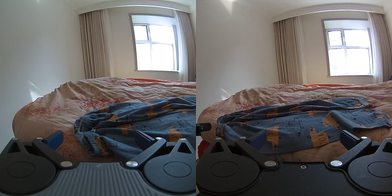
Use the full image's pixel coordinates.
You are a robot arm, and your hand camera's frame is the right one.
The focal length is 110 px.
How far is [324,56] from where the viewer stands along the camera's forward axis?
9.078ft

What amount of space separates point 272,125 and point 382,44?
317.2cm

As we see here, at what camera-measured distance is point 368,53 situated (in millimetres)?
2813

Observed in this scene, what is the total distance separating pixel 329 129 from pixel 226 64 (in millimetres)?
1815

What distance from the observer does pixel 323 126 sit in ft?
1.037

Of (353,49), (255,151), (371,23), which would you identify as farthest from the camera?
(353,49)

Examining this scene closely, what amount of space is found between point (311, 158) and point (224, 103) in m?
0.641

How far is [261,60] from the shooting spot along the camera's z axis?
2424mm

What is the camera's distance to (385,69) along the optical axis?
2091 millimetres

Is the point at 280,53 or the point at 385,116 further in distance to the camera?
the point at 280,53

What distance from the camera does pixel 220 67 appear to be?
1.411m

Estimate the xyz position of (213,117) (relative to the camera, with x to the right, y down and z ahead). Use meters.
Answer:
(-0.402, 0.087, 0.450)

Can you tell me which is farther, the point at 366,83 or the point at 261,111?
the point at 366,83

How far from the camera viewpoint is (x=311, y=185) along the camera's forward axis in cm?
3.9

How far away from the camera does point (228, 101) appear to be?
26.68 inches

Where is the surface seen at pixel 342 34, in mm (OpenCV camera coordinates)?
(1488, -2079, 2966)

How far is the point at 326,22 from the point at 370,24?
1.246 meters

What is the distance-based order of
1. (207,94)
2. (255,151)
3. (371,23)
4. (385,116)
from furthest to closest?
(371,23) > (207,94) > (385,116) > (255,151)

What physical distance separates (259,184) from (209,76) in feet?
5.595

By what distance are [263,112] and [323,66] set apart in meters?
2.718

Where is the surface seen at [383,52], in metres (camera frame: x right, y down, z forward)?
(2.240, -1.212, 2.006)

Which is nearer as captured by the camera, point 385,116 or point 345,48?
point 385,116

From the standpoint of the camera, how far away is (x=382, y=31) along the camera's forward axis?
1.860m
